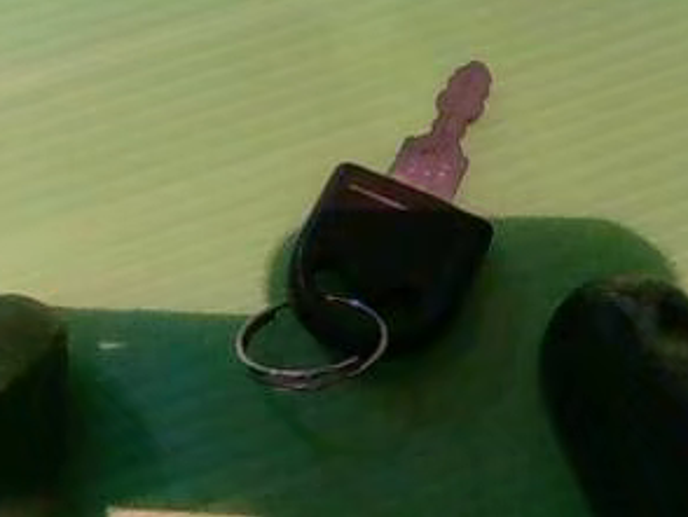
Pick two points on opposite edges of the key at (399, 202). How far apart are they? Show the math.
True span ≈ 2.0 cm
Opposite edges: (337, 171), (488, 246)
Apparent span = sqrt((488 - 337)^2 + (246 - 171)^2) = 169 px
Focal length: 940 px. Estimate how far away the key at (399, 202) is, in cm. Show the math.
Distance from the camera = focal length * true span / apparent span = 940 * 2.0 / 169 = 11.1 cm
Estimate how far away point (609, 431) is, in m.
0.09
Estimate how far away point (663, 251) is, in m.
0.12
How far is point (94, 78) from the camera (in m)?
0.12
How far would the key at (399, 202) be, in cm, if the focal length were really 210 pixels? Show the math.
Distance from the camera = focal length * true span / apparent span = 210 * 2.0 / 169 = 2.5 cm
